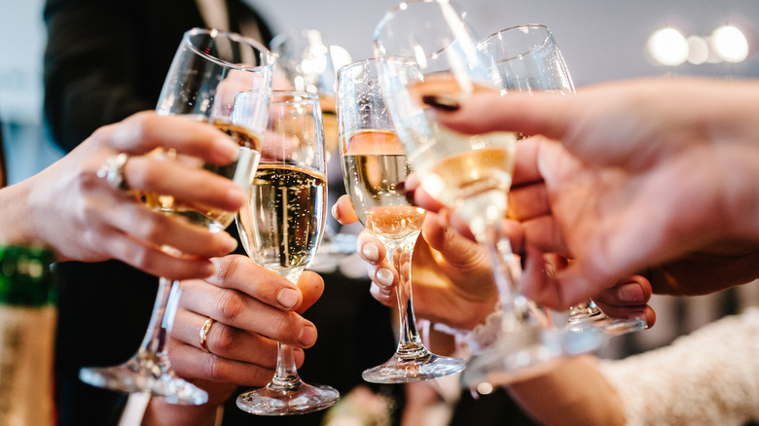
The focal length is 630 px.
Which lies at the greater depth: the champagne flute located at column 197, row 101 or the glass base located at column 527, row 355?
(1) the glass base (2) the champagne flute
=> (2) the champagne flute
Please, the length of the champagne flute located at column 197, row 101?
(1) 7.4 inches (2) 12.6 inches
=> (1) 7.4 inches
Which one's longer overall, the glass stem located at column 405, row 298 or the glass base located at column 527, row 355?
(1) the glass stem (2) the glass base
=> (1) the glass stem
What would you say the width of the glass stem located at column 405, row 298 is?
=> 0.4 inches.
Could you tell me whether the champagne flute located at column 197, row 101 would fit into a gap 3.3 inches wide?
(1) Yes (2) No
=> (1) Yes
